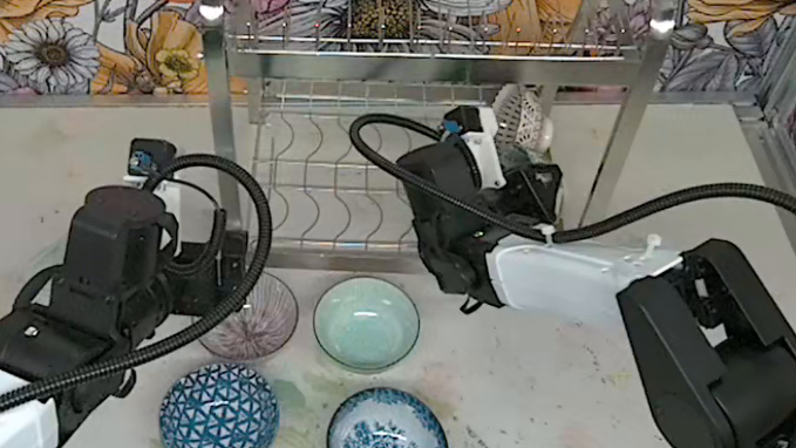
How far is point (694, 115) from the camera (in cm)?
124.4
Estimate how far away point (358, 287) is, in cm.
97.7
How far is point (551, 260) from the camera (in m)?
0.69
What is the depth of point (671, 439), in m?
0.60
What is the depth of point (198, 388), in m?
0.90
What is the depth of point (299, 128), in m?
1.15
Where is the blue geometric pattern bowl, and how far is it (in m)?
(218, 419), 0.907 m
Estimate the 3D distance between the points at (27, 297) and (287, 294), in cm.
39.4
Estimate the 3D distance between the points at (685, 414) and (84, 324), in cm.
40.3
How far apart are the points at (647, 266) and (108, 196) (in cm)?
38.0
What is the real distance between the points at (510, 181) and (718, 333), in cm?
30.5
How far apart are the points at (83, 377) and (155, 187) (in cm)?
18.8
